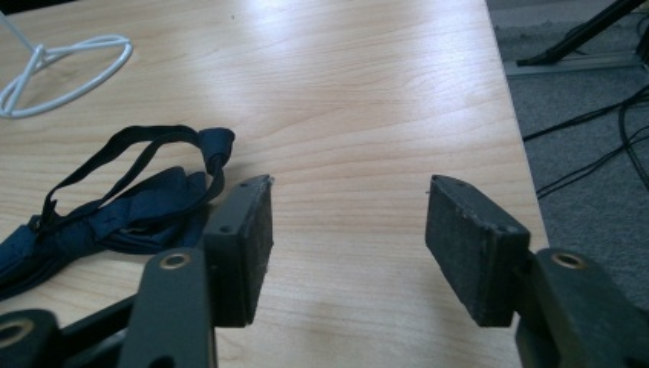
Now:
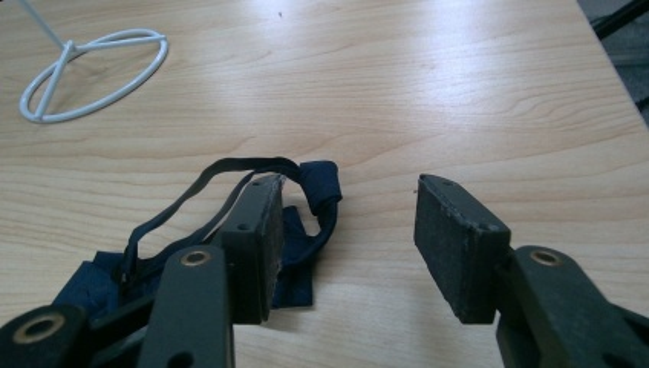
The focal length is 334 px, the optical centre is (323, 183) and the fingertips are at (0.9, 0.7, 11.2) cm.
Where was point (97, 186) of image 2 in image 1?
[47, 167]
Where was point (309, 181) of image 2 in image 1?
[202, 143]
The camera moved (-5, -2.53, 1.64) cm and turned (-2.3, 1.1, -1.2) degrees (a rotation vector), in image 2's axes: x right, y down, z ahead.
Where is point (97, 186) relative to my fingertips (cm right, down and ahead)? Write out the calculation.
Match in image 1: (47, 167)
Lens distortion: small
With the camera's turn undone = (47, 167) rotated by (2.3, -1.1, 1.2) degrees = (36, 147)
Parallax in x = 36 - 97 = -61 px
Pixels from centre = 36 - 323 = -287 px
Depth = (focal length * move right - pixels from centre * move ahead) / parallax = (334 * (-5) - (-287) * 1.64) / (-61) = (-1670 - (-470.68)) / (-61) = -1199.32 / (-61) = 19.7 cm
Right of the camera ≈ -13.5 cm
Down from the camera ≈ 0.2 cm
Offset = (right, down, depth) - fingertips = (-13.5, 0.2, 19.7) - (0.9, 0.7, 11.2) = (-14.4, -0.5, 8.5) cm
Would closing now pinch that exact spot? no
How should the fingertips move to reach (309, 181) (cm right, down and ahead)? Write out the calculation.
Match in image 1: (202, 143)
Lens distortion: small
With the camera's turn undone = (202, 143) rotated by (2.3, -1.1, 1.2) degrees = (195, 126)
Parallax in x = 195 - 309 = -114 px
Pixels from centre = 195 - 323 = -128 px
Depth = (focal length * move right - pixels from centre * move ahead) / parallax = (334 * (-5) - (-128) * 1.64) / (-114) = (-1670 - (-209.92)) / (-114) = -1460.08 / (-114) = 12.8 cm
Right of the camera = (x - centre x) * depth / focal length = (309 - 323) * 12.8 / 334 = -0.5 cm
Down from the camera = (y - centre y) * depth / focal length = (181 - 183) * 12.8 / 334 = -0.1 cm
Offset = (right, down, depth) - fingertips = (-0.5, -0.1, 12.8) - (0.9, 0.7, 11.2) = (-1.4, -0.8, 1.6) cm
Would closing now pinch that exact spot? no
